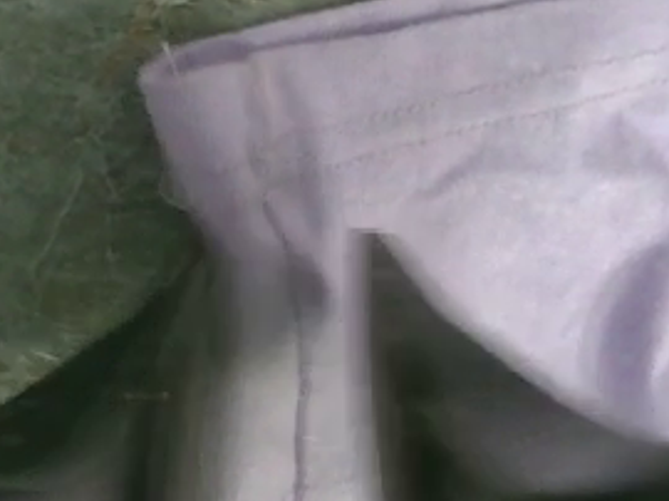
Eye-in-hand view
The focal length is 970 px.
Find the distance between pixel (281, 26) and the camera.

14.7cm

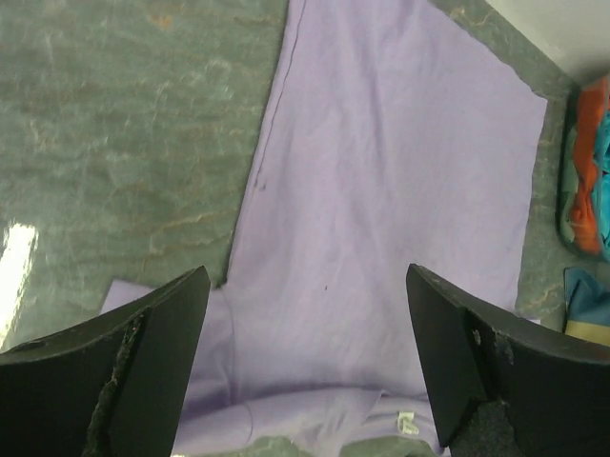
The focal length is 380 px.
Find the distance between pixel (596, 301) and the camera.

64.2cm

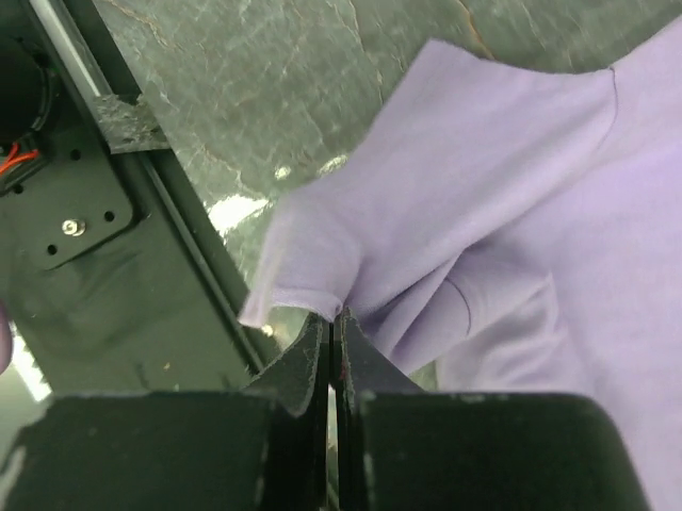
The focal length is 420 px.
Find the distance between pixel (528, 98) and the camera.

21.6cm

